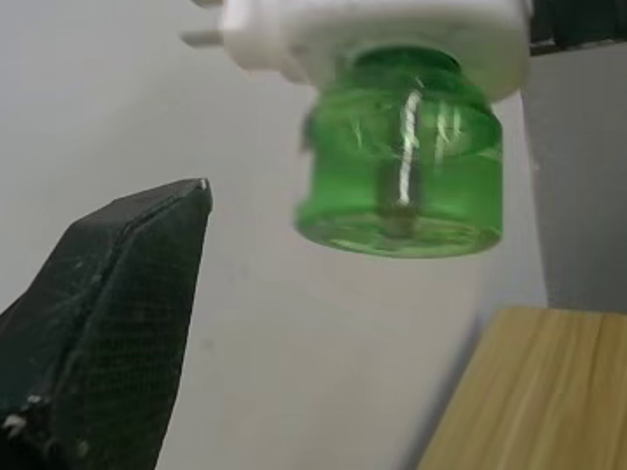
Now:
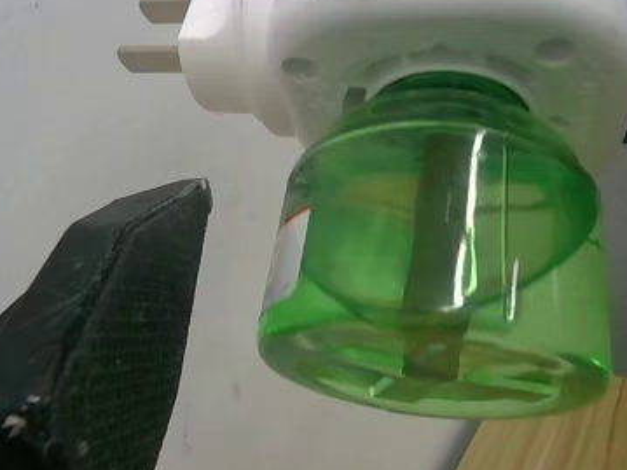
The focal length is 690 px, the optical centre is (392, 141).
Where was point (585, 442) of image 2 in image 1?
[568, 376]
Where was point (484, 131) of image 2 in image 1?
moved
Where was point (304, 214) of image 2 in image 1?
moved
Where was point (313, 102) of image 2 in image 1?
moved
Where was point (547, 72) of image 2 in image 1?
moved
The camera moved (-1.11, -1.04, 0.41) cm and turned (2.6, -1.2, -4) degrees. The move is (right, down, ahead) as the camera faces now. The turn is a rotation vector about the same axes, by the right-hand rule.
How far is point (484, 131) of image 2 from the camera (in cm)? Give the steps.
Match in image 1: it moved, so can't triangulate
Depth by eye ≈ 7.9 cm
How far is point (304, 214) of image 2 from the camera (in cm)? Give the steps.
Match in image 1: it moved, so can't triangulate
Depth by eye ≈ 8.6 cm
